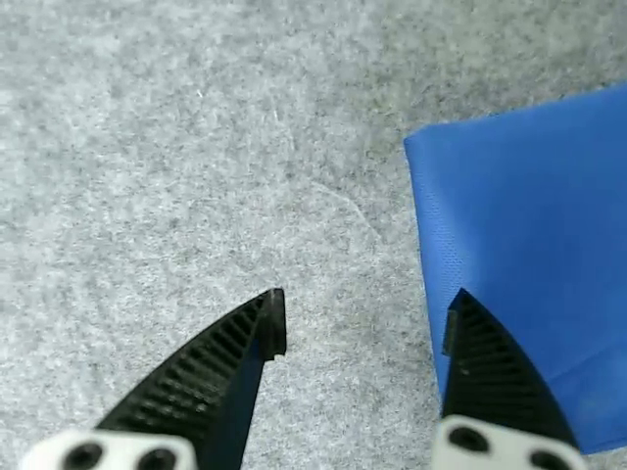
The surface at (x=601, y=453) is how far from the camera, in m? Around 0.214 m.
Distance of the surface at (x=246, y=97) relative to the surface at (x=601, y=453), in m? Around 0.234 m.
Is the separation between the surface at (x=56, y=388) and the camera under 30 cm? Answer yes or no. Yes.
